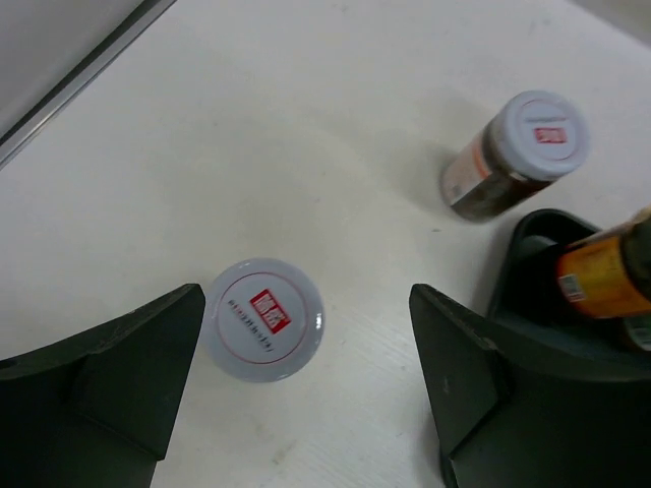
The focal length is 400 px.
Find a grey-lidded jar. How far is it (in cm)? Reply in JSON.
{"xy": [534, 142], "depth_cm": 24.7}
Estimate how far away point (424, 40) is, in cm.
38.3
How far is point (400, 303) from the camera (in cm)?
30.5
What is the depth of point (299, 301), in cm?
20.0
